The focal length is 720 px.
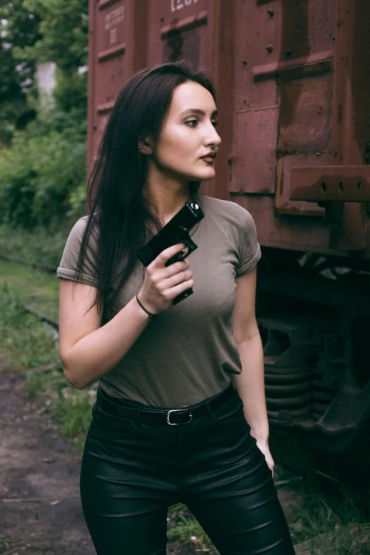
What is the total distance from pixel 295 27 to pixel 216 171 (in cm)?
78

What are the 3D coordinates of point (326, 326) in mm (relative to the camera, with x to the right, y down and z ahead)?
(693, 240, 3531)

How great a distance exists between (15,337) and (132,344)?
5.99 meters

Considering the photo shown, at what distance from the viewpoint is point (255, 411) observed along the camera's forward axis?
2.16 m

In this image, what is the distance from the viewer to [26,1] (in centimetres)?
1499

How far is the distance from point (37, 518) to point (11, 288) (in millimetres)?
6480

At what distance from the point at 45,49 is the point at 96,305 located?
47.0 ft

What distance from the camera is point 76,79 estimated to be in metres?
16.4

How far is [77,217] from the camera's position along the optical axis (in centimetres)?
1337

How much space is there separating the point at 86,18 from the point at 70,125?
3.27 metres

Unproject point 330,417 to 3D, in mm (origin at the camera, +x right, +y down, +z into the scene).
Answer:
(674, 649, 3336)

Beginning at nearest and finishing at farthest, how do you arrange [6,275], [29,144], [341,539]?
1. [341,539]
2. [6,275]
3. [29,144]

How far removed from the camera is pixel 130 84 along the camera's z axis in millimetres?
1977

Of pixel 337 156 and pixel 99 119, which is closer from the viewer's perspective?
pixel 337 156

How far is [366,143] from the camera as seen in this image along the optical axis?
2.56 m

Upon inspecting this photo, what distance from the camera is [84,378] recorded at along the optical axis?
1.85 metres

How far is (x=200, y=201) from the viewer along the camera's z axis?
2.07 m

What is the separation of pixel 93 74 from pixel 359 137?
3.50 metres

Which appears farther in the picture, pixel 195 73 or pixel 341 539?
pixel 341 539

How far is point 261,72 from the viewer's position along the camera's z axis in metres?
3.22

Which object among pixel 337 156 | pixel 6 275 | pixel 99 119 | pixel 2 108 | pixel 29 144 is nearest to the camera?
pixel 337 156

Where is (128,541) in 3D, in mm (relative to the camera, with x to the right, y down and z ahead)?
(-144, 672, 1838)

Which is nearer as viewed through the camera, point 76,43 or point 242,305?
point 242,305
